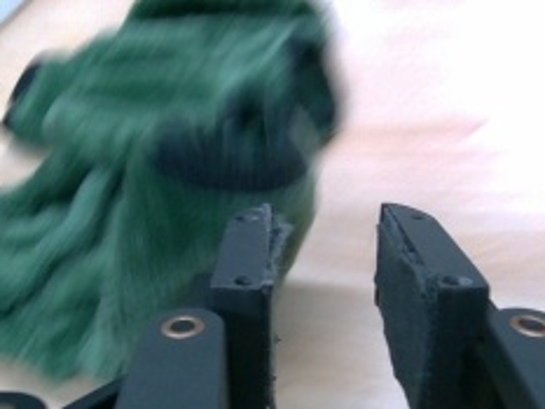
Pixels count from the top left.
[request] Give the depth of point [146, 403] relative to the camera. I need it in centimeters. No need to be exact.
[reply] approx. 6 cm
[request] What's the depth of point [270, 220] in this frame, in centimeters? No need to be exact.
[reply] approx. 10 cm
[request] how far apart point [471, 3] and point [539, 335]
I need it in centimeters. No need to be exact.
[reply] approx. 24 cm
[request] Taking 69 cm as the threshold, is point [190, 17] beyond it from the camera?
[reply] no
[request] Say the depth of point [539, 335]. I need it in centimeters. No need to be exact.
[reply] approx. 7 cm
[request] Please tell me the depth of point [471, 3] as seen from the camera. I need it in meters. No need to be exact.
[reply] approx. 0.26 m
